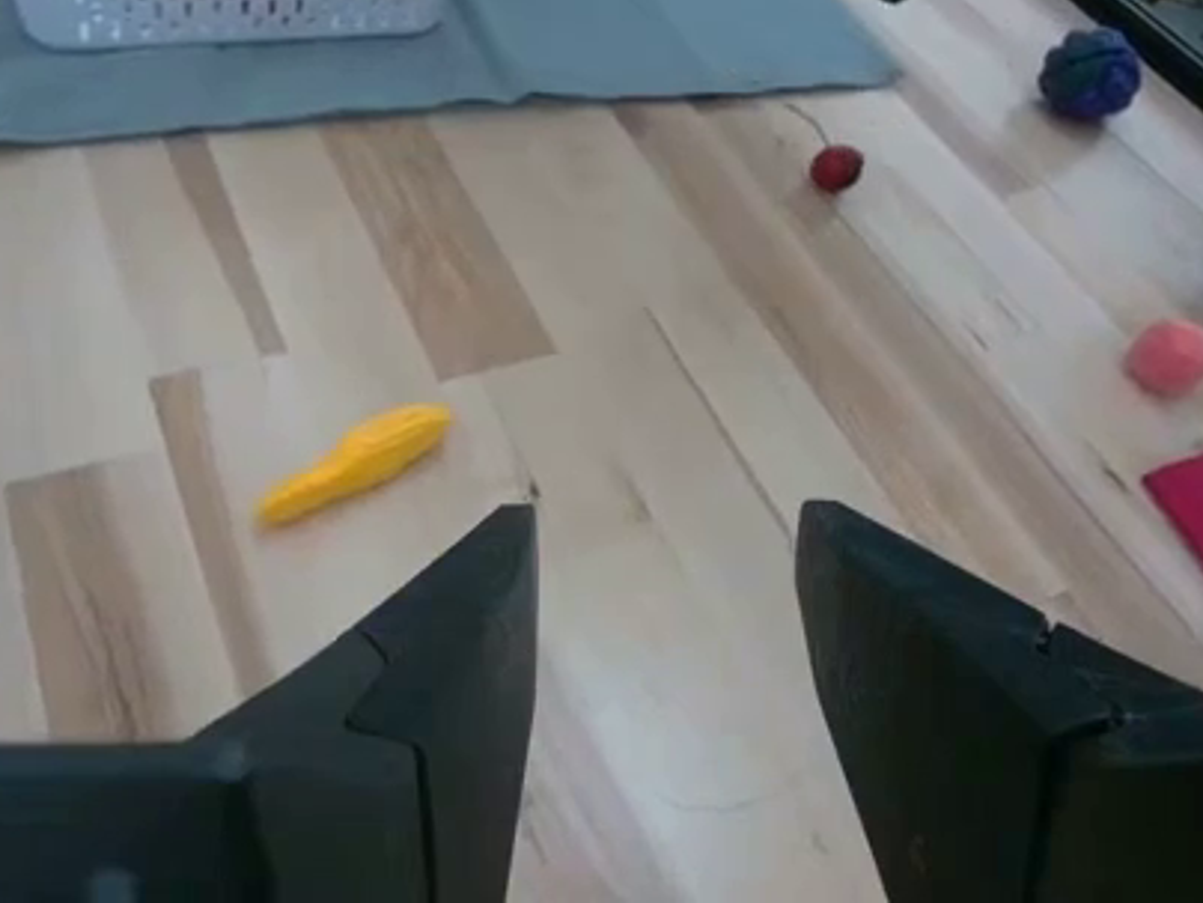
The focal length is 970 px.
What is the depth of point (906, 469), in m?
0.350
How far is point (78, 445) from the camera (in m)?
0.278
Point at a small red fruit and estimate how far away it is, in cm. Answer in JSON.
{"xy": [835, 168], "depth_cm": 44.2}
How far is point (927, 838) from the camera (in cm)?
7.5
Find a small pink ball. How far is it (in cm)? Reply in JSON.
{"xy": [1174, 350], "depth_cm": 40.0}
